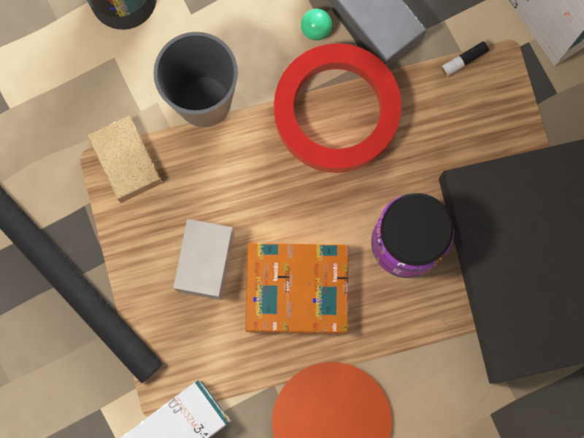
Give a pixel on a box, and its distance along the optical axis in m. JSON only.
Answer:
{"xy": [297, 288], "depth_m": 1.089}

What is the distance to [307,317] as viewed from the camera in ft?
3.561

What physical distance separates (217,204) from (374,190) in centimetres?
13.7

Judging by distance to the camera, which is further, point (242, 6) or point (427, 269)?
point (242, 6)

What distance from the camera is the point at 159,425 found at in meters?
1.062

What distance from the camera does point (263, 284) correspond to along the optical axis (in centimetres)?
108.9

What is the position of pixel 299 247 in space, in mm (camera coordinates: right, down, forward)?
(6, 24, 1093)

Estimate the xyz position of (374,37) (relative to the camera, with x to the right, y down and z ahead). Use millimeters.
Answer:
(71, -156, 1115)

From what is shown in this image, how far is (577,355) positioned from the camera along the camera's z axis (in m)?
1.067

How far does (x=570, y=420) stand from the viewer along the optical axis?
1102mm

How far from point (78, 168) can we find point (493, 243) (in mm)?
364

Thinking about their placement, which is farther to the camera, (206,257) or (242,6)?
(242,6)

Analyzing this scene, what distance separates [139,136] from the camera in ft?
3.665

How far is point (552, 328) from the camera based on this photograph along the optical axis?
107.0 cm

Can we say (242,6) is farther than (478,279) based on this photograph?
Yes

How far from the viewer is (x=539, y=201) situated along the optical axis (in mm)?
1084

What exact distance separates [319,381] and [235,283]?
11.1 centimetres

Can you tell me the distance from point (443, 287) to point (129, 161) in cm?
29.1

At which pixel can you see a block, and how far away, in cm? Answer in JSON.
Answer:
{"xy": [204, 259], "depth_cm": 107.4}
